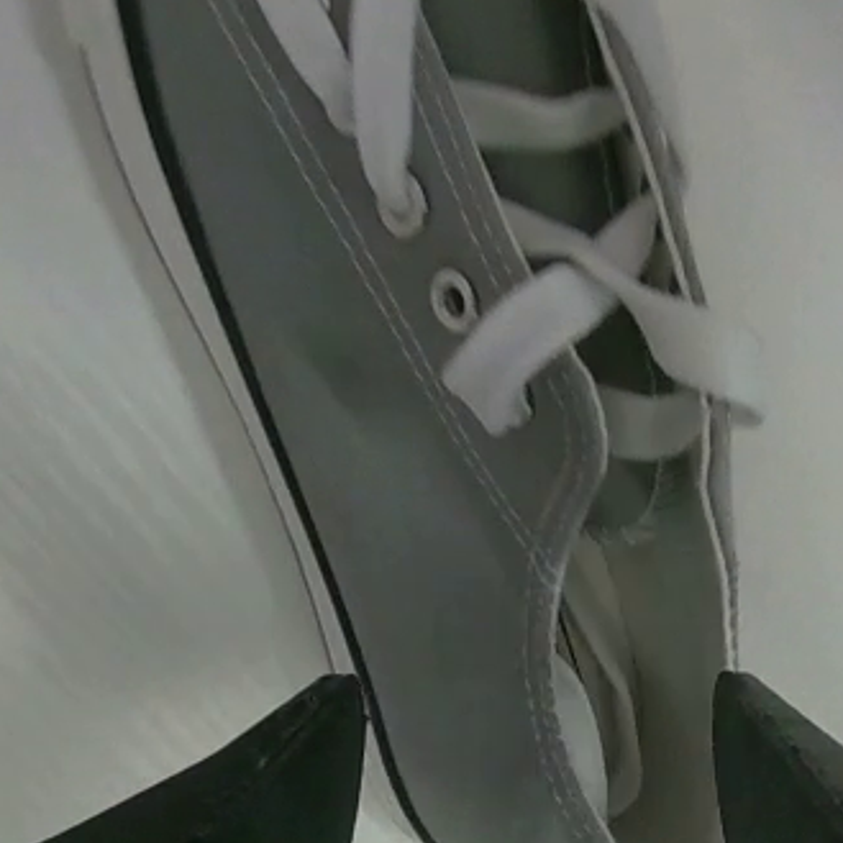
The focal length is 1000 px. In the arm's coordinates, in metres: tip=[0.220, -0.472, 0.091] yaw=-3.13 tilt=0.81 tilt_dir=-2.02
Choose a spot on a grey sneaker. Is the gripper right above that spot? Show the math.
Grey sneaker: pixel (431, 270)
Spot straight below the gripper: (494, 676)
Offset right in the picture ≈ -0.011 m
Offset up in the picture ≈ 0.063 m
Picture right, in the arm's axes = (cos(yaw), sin(yaw)) = (cos(-3.13), sin(-3.13)) = (-1.000, -0.012)
Picture up, in the arm's axes = (-sin(yaw), cos(yaw)) = (0.012, -1.000)
Move = offset right × picture right + offset up × picture up = -0.011 × (-1.000, -0.012) + 0.063 × (0.012, -1.000) = (0.012, -0.063) m
Goal = tip + move = (0.220, -0.472) + (0.012, -0.063) = (0.232, -0.535) m
Length of the move = √(0.012² + (-0.063)²) = 0.064 m
Lined up (within 0.02 m)? 0.064 ≥ 0.02, so no
